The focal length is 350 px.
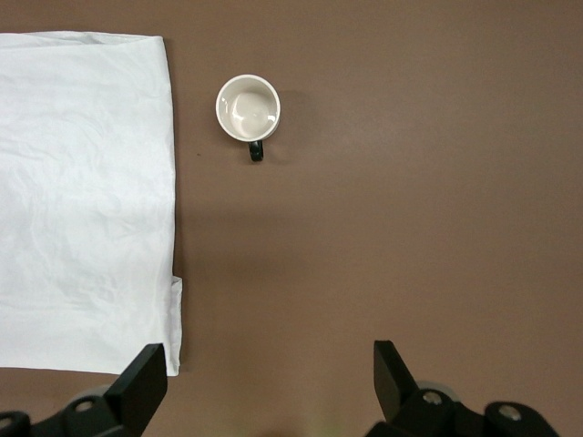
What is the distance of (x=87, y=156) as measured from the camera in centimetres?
60.4

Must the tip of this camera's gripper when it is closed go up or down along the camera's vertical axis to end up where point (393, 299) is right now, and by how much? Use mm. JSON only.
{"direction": "down", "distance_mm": 83}

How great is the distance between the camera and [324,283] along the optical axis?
0.635 m

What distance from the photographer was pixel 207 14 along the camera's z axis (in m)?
0.574

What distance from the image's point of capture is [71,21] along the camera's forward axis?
22.92 inches

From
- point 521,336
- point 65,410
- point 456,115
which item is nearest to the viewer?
point 65,410

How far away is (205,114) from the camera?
1.963 ft

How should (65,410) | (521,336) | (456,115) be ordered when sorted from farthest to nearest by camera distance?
(521,336)
(456,115)
(65,410)

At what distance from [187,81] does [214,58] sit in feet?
0.196

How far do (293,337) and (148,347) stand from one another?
53.9 centimetres

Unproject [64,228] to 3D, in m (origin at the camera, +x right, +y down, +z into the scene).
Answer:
(-0.406, 0.014, 0.618)

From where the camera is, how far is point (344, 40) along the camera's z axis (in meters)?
0.572

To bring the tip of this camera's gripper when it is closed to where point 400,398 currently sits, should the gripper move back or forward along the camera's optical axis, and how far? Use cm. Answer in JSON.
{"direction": "back", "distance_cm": 5.1}

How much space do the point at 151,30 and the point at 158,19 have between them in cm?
2.1

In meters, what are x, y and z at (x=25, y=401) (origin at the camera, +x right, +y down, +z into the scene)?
(-0.521, 0.354, 0.681)

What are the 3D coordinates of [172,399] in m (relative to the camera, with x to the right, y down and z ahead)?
(-0.235, 0.348, 0.678)

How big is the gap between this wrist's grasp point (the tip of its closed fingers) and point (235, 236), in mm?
473

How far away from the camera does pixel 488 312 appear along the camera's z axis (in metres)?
0.633

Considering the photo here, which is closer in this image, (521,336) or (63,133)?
(63,133)

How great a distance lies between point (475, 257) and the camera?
0.619 metres

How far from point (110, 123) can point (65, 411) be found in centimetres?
59.2

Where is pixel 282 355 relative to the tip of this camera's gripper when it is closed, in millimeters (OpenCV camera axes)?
(-10, 194, 494)

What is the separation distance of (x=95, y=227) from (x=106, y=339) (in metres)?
0.207

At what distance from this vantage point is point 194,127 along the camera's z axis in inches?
23.71

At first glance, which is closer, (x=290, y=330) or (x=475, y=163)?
(x=475, y=163)

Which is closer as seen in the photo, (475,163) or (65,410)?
(65,410)
